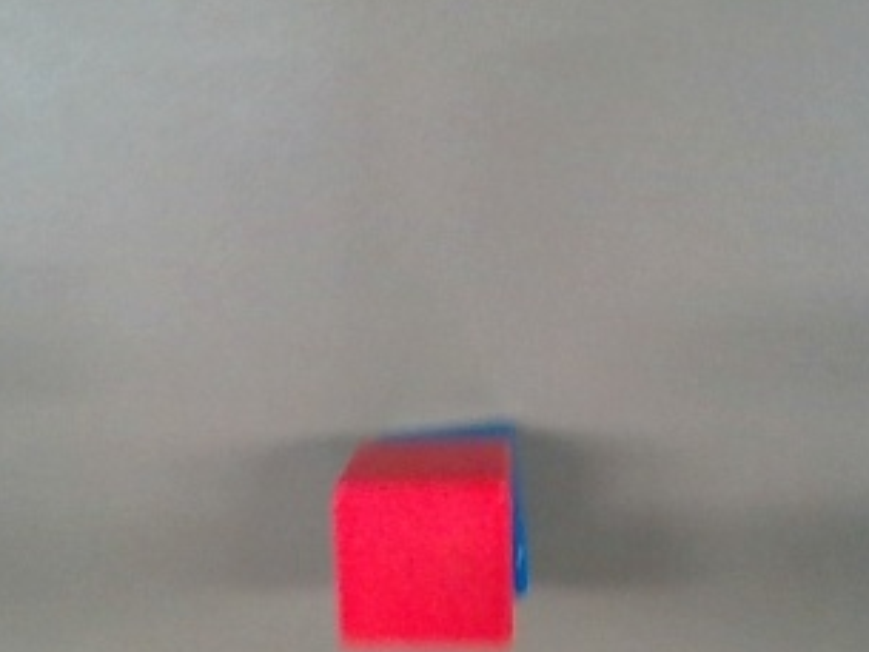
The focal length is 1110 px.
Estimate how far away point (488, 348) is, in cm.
39.4
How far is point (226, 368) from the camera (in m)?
0.41
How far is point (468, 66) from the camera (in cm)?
38.0
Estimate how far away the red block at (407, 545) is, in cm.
32.0
